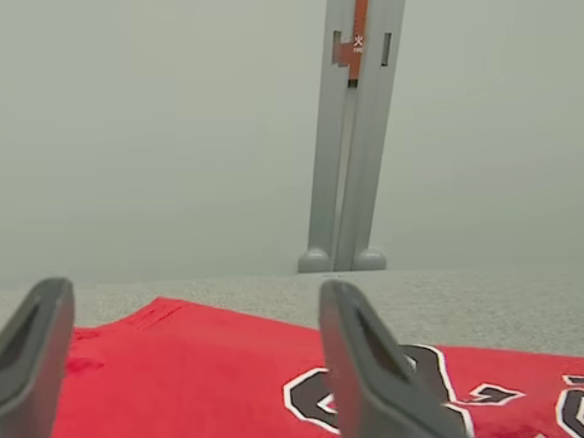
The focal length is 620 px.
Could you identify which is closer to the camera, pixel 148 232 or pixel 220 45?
pixel 220 45

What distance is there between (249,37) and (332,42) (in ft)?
0.293

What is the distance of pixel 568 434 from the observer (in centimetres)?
25.6

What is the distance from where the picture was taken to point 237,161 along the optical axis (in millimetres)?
722

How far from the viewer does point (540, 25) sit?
2.376 ft

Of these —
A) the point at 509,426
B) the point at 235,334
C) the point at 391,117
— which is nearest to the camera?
the point at 509,426

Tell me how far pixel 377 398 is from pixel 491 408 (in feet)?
0.652

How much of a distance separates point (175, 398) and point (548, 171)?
2.109 ft

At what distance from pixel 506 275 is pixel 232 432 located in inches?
11.87

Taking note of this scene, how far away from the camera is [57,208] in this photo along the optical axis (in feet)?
2.287

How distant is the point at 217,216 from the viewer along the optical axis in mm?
745

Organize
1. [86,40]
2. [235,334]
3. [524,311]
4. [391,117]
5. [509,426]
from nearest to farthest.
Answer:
[509,426]
[235,334]
[524,311]
[86,40]
[391,117]

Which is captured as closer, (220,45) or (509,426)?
(509,426)

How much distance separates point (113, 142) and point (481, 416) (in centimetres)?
53.3

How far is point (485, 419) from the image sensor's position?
257 mm

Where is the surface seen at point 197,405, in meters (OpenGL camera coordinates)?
(-0.043, -0.086, -0.275)

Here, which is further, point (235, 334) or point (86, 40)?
point (86, 40)

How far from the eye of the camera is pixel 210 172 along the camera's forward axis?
2.366ft

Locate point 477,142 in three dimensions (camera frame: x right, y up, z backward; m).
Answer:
(0.209, 0.087, -0.766)

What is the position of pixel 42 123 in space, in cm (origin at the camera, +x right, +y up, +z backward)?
(-27.7, 10.9, -65.6)

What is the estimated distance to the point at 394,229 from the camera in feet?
2.600

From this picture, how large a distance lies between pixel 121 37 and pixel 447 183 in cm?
41.6

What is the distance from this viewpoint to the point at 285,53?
2.252ft
